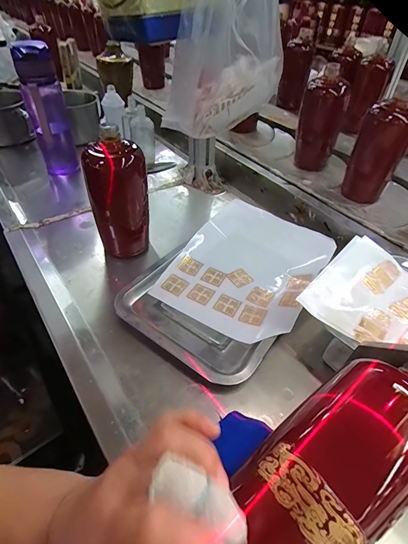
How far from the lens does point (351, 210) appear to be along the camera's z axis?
0.571 metres

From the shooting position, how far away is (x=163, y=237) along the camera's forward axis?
21.81 inches

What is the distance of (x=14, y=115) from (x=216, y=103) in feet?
1.755

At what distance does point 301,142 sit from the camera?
0.660 metres

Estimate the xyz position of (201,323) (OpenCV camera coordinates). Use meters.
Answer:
(-0.003, 0.069, 0.416)

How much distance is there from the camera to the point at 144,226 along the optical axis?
48.8 cm

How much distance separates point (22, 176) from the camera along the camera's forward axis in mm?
737

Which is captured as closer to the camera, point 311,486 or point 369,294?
point 311,486

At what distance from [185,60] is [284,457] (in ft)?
1.564

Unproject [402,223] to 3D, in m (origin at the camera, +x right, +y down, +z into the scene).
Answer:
(0.358, -0.087, 0.560)

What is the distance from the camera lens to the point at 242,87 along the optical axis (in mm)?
456

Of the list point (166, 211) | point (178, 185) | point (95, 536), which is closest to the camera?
point (95, 536)

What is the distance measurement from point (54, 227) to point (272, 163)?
1.546 ft

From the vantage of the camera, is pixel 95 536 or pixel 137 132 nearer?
pixel 95 536

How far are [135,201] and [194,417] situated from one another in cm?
33.1

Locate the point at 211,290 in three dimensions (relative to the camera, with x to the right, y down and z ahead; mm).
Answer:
(11, 27, 457)

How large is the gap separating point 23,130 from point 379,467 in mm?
888

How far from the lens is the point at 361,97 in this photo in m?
0.777

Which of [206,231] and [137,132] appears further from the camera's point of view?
[137,132]

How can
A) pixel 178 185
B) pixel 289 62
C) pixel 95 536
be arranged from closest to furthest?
1. pixel 95 536
2. pixel 178 185
3. pixel 289 62

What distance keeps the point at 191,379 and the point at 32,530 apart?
0.614 ft

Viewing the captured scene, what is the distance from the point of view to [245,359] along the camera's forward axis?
0.369 m

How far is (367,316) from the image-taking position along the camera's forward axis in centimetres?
36.0
